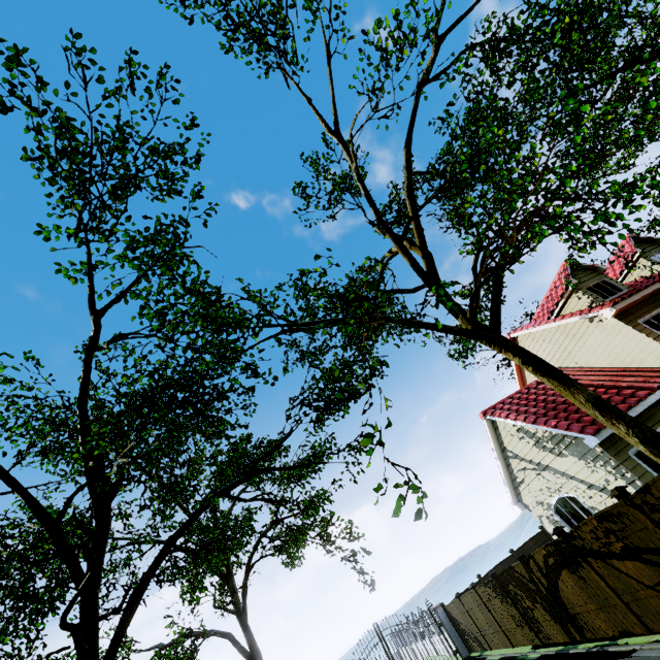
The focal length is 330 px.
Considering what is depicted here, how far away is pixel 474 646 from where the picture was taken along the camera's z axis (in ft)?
56.1

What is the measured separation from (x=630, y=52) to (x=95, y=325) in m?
19.9

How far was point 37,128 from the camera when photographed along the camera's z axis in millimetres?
3986

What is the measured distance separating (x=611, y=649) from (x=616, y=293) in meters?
12.9

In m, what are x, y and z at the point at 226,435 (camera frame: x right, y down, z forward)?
(-2.70, 2.75, 8.59)

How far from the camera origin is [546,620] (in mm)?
10727

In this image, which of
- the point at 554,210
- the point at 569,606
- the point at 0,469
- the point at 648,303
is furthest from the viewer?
the point at 648,303

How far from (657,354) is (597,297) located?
3.06m

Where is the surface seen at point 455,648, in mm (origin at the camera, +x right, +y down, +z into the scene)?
(6906, 17534, 18188)

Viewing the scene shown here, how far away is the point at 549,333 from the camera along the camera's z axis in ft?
53.6

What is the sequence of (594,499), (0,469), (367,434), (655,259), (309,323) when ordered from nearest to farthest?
(367,434), (0,469), (309,323), (594,499), (655,259)

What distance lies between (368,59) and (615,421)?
11583 mm

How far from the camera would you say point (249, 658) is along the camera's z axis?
1498 centimetres

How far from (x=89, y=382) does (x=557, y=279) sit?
61.7 ft

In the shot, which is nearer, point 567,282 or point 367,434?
point 367,434

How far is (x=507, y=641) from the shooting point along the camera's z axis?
533 inches

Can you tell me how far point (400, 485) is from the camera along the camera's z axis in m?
4.40

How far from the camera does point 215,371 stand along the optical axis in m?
7.88

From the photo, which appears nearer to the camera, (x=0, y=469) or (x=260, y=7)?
(x=0, y=469)

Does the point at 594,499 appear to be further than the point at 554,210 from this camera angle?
Yes

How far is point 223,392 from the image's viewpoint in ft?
27.2

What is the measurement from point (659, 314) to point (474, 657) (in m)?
18.4

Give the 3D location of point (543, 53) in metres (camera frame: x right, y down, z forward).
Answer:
(6.87, -8.90, 10.60)
